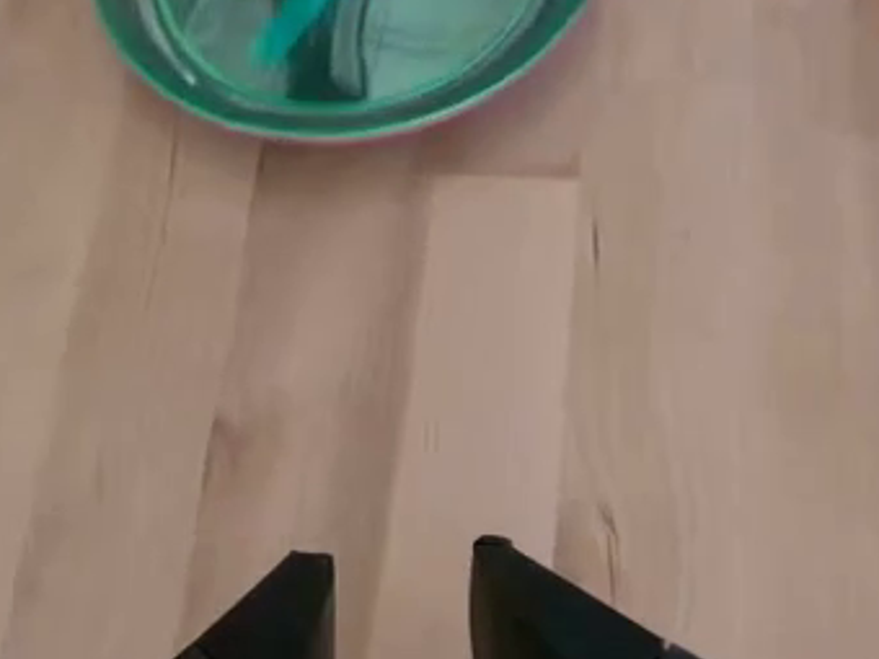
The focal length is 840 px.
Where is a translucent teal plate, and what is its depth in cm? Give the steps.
Pixel: (358, 50)
Edges: (120, 49), (546, 49)
Size in the image = 546 − 120 = 426 px
Actual size ≈ 11.9 cm
Depth = focal length × actual size / size in the image = 840 × 11.9 / 426 = 23.5 cm
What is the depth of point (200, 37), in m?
0.249
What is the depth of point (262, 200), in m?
0.236
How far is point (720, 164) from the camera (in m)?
0.225
